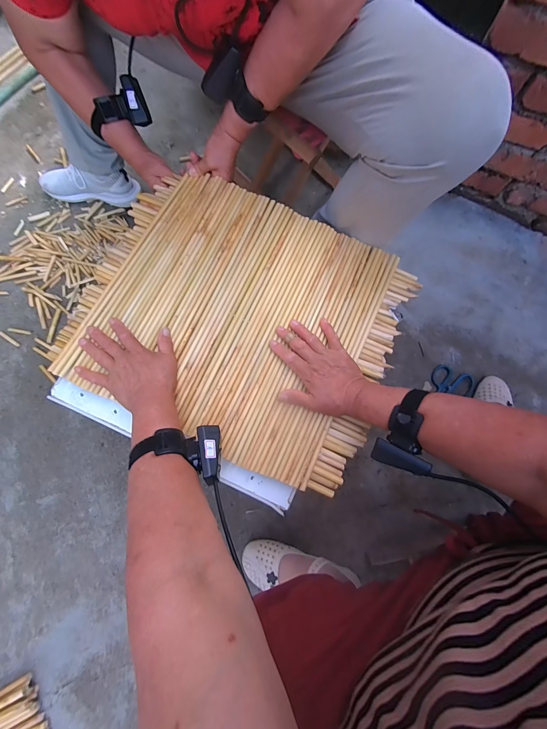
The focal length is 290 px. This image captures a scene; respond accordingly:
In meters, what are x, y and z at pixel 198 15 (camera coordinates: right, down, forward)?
(-0.093, -0.431, 0.358)

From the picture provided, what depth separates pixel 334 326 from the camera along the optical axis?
480 mm

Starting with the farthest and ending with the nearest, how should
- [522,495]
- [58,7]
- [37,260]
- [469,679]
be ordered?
1. [37,260]
2. [58,7]
3. [522,495]
4. [469,679]

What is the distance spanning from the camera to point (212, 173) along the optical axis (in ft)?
1.791

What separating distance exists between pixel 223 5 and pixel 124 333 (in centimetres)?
43.5

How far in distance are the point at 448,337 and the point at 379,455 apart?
0.546m

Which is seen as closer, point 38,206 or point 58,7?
point 58,7

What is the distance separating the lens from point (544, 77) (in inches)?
23.60

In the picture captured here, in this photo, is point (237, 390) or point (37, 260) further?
point (37, 260)

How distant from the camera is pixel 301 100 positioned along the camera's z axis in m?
0.486

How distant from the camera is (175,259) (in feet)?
1.643

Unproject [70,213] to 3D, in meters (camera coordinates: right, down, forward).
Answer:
(-0.578, -0.431, 0.824)

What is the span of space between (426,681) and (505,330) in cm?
84.6

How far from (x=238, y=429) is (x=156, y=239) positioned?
14.20 inches

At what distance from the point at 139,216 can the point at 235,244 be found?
18.9 cm

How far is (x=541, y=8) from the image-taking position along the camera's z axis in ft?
1.735

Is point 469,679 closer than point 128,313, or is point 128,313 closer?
point 469,679

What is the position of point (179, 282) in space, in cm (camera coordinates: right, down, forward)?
(-16.0, -14.0, 49.4)

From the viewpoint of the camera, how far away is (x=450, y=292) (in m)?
0.810

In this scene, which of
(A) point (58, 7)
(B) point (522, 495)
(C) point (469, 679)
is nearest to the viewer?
(C) point (469, 679)

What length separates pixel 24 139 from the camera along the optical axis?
91.2cm

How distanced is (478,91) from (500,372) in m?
0.653

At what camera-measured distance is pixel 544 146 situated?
69.7 centimetres
